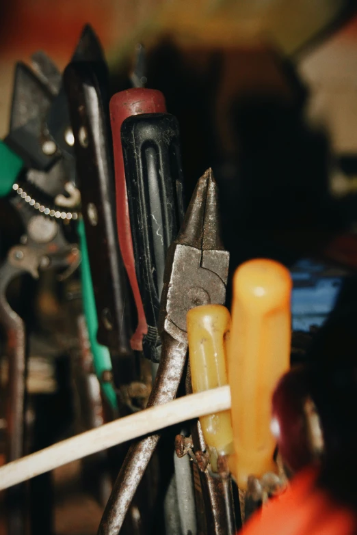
Of the green rubber grip located at (x=92, y=322) and the screwdriver located at (x=117, y=116), the camera is closer to the screwdriver.
As far as I can tell, the wire cutter located at (x=177, y=298) is 23.6 centimeters from the camera.
